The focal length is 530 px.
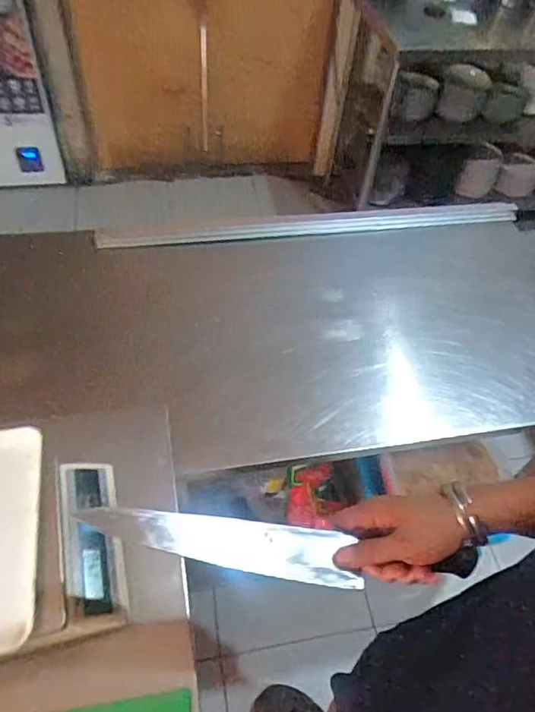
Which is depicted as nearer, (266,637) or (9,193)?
(266,637)

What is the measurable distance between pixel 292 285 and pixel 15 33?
1373 mm

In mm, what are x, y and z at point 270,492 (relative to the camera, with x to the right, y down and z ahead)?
(8, 333, 1294)

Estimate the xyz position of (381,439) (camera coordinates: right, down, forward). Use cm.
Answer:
(17.3, 12.6, 80.0)

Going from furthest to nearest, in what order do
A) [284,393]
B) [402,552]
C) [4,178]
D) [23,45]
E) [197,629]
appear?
[4,178] → [23,45] → [197,629] → [284,393] → [402,552]

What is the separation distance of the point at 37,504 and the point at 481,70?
223.9cm

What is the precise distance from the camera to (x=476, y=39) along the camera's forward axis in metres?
1.780

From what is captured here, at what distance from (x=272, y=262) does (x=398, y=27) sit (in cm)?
93.8

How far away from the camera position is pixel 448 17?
1614 millimetres

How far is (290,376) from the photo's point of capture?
0.875 meters

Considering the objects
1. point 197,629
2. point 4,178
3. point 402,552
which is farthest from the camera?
point 4,178

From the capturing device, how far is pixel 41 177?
225.7 centimetres

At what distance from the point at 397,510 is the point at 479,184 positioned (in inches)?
81.09

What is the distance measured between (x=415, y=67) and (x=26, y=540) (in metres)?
1.836

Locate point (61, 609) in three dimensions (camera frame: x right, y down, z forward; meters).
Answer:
(-0.194, 0.238, 0.498)

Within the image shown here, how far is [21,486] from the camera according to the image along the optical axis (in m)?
0.544

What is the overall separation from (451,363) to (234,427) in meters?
0.410

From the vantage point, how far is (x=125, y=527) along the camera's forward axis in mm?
451

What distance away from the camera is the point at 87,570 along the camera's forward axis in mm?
539

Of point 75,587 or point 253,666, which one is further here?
point 253,666

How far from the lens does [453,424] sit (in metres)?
0.824

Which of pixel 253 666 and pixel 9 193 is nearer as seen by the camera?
pixel 253 666

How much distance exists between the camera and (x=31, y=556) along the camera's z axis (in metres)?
0.503
